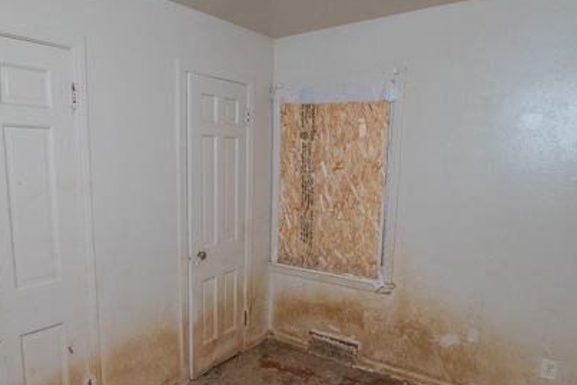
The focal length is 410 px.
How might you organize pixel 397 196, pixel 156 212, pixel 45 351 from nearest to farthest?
pixel 45 351 → pixel 156 212 → pixel 397 196

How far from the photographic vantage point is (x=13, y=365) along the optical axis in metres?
1.75

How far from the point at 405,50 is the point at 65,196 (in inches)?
90.4

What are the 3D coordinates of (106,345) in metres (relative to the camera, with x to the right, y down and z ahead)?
(-1.05, 0.88, 2.16)

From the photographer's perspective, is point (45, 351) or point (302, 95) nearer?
point (45, 351)

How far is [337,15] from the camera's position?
285 centimetres

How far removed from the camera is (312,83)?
3.22m

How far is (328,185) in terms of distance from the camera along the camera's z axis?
10.5 ft

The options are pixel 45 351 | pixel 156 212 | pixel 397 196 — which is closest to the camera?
pixel 45 351

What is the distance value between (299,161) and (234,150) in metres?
0.58

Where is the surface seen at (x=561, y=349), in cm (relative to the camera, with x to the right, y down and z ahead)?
(156, 92, 253)

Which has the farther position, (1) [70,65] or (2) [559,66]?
(2) [559,66]

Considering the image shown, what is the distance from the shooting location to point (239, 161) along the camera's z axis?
3088 mm

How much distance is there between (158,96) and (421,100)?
1.69 metres

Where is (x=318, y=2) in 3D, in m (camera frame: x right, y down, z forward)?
(0.16, -1.13, 2.60)

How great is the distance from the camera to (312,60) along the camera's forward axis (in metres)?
3.23

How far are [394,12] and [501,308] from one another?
1984 mm

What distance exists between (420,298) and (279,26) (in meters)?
2.15

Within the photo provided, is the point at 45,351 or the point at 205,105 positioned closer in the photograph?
the point at 45,351

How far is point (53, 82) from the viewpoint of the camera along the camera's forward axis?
1890 mm

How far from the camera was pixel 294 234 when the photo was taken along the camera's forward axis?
3.39m

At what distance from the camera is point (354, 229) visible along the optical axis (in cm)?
314

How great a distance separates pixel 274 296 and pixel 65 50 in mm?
2452
